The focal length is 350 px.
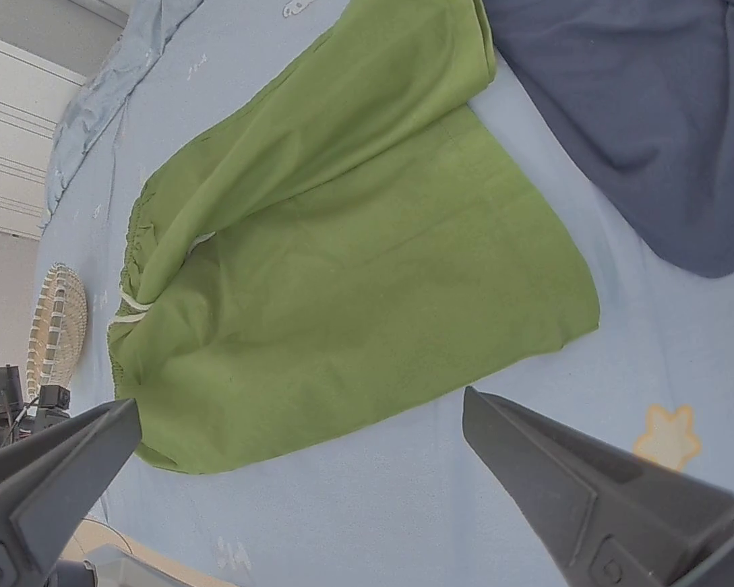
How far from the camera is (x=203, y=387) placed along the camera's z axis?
27.1cm

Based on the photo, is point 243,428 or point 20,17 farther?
point 20,17

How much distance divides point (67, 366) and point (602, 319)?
2.265 ft

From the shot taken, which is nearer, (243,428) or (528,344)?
(528,344)

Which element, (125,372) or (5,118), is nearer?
(125,372)

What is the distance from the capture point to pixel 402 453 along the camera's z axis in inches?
8.37

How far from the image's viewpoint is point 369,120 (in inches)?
8.81

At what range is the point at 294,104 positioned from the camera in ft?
0.676

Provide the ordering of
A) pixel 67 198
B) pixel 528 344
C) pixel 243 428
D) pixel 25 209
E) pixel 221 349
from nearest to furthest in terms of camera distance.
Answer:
pixel 528 344 → pixel 243 428 → pixel 221 349 → pixel 67 198 → pixel 25 209

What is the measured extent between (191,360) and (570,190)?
1.027 ft

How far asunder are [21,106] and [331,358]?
1773 mm

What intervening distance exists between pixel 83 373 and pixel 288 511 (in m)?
0.514

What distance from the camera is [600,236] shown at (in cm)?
16.9

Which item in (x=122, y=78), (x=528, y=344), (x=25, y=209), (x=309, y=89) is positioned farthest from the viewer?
(x=25, y=209)

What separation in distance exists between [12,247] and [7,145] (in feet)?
3.656

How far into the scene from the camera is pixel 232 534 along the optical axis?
0.275 m

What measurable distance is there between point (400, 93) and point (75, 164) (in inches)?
42.57

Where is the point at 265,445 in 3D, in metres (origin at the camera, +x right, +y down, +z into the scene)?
(-0.067, 0.109, 0.234)

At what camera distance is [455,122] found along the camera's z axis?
0.208m

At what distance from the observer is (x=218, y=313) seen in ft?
1.002

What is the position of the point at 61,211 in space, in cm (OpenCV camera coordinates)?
(-97.2, -23.1, 82.7)

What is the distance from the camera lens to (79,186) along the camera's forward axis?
2.411 ft

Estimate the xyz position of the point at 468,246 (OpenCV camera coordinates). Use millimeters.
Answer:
(57, -25, 194)
